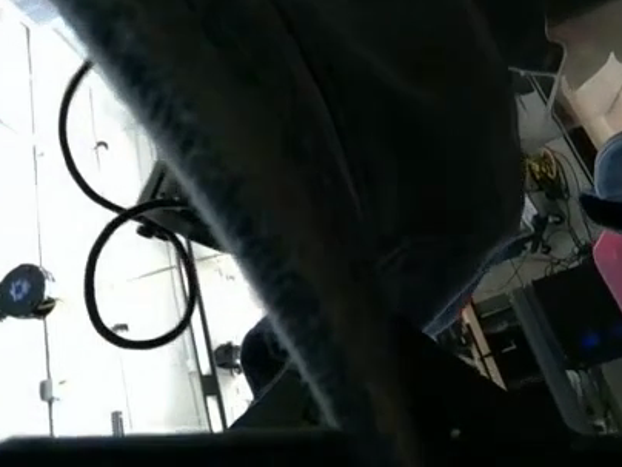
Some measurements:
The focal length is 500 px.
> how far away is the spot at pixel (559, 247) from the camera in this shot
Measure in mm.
roughly 3388 millimetres
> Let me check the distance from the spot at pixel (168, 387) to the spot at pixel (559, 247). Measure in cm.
roughly 274.9 centimetres
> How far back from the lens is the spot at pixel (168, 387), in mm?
roughly 3044 millimetres
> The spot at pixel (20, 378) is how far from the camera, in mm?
roughly 2460 millimetres
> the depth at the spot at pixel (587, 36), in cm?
roughly 38.4 centimetres
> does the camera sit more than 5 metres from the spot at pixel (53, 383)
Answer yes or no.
no
